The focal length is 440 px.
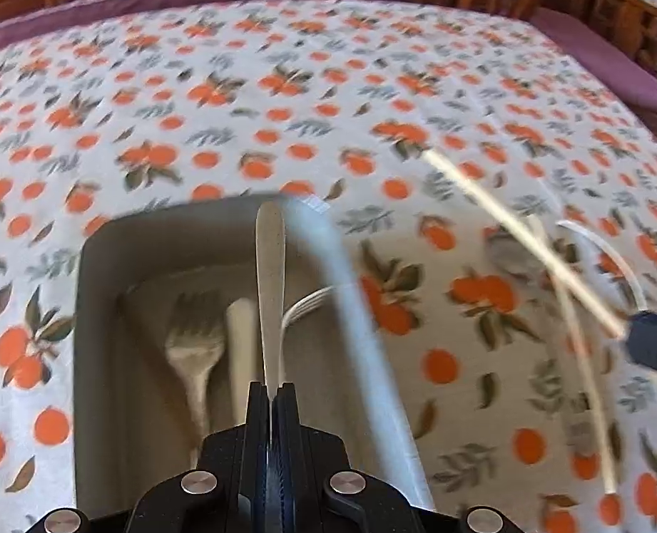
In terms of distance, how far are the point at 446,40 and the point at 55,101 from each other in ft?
1.572

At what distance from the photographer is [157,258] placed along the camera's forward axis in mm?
226

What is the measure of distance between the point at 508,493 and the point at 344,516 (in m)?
0.159

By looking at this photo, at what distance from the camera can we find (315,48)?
45.1 cm

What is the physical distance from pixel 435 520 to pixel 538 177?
1.126ft

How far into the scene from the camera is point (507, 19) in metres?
0.650

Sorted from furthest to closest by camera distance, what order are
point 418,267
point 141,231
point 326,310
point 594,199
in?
point 594,199 > point 418,267 > point 326,310 > point 141,231

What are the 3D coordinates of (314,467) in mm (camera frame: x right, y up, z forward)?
(-2, -42, 85)

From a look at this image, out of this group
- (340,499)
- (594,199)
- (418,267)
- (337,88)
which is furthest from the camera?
(337,88)

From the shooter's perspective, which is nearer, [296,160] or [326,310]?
[326,310]

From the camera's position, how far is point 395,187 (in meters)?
0.313

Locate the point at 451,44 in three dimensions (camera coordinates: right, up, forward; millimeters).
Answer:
(170, 291, 511)

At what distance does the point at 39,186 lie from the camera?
0.281 metres

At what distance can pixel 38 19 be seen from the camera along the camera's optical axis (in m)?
0.808

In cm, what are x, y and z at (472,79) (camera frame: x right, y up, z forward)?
(16.8, 21.2, 44.9)

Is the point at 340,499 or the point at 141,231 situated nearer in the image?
the point at 340,499

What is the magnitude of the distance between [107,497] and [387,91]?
1.303ft

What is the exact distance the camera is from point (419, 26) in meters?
0.539

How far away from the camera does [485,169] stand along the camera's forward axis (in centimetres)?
34.2

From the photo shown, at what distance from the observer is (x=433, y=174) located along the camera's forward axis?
0.328m

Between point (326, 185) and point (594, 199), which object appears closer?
point (326, 185)

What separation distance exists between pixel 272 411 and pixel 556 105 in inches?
19.88

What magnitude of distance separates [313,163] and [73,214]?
0.581ft
